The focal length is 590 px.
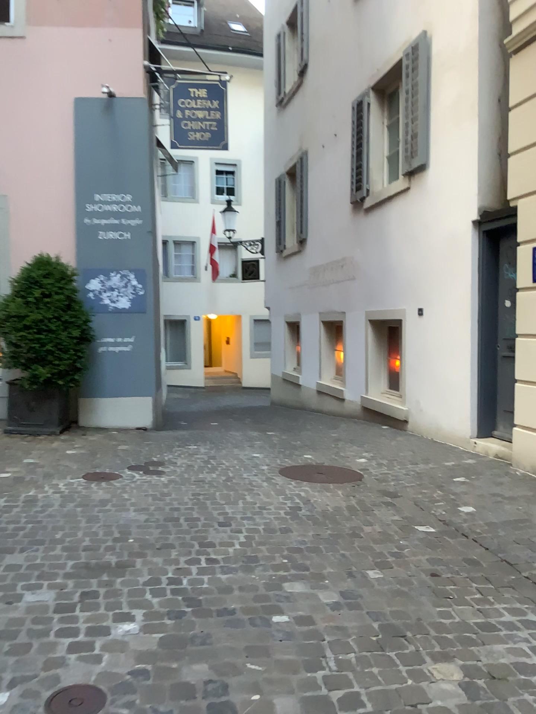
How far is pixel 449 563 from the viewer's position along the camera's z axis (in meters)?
3.04

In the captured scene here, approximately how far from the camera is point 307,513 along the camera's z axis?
3783 millimetres

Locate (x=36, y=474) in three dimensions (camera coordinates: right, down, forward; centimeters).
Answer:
(-176, 95, 451)

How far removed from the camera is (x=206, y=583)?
2699 millimetres

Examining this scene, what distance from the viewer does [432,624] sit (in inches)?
95.3

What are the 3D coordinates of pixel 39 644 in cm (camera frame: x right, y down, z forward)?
(-83, 107, 214)

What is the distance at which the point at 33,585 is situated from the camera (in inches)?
102

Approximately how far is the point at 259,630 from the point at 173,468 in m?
2.71

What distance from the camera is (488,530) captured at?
3.53m

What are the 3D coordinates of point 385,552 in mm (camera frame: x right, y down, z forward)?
(631, 1083, 3150)

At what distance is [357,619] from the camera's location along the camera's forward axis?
244 centimetres

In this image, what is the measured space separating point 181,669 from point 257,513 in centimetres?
173

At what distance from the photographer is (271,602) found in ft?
8.36

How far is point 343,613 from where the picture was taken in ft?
8.13
